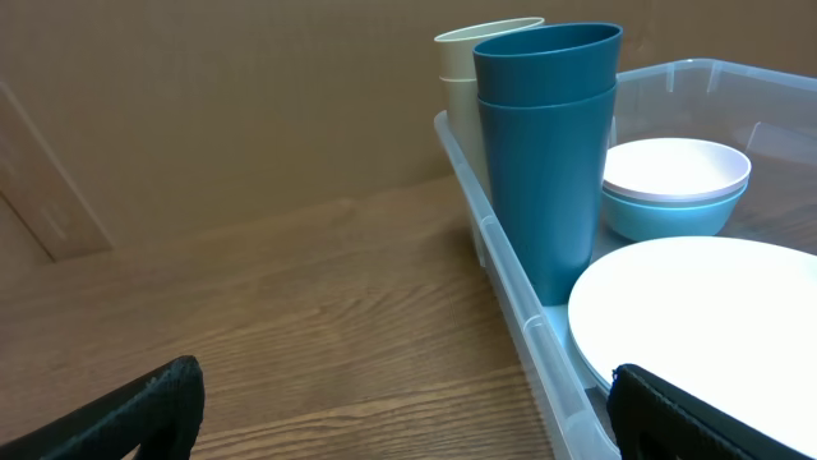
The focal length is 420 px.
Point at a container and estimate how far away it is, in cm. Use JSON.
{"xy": [738, 106], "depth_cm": 37.1}
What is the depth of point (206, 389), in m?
0.34
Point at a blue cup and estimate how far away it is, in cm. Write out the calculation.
Location: (545, 65)
Edge pixels: (477, 73), (616, 58)
Size in the image = sqrt((616 - 477)^2 + (73 - 58)^2) = 140 px
True size: about 8.1 cm
Distance = focal length * true size / size in the image = 420 * 8.1 / 140 = 24.3 cm
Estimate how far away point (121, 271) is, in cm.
56.3
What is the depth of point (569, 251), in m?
0.31
